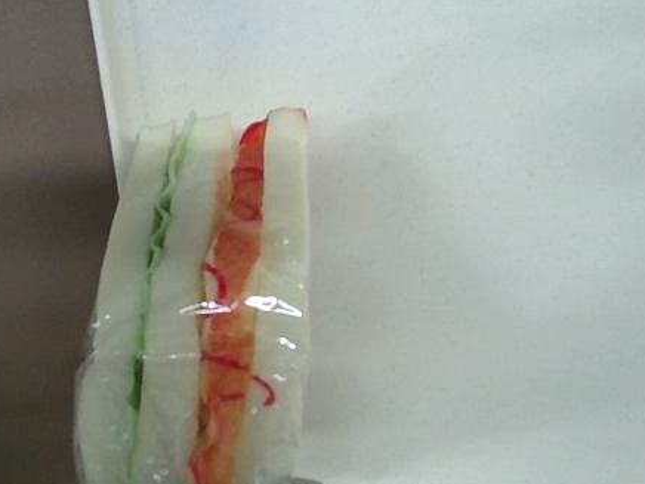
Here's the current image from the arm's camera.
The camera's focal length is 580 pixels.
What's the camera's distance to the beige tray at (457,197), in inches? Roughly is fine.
9 in
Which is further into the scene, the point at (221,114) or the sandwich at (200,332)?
the point at (221,114)
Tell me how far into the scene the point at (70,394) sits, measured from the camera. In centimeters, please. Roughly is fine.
24 cm
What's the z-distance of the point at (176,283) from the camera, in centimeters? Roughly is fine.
14 cm
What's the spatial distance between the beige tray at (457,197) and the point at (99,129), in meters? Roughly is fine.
0.14 m
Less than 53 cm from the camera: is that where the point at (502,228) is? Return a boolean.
true
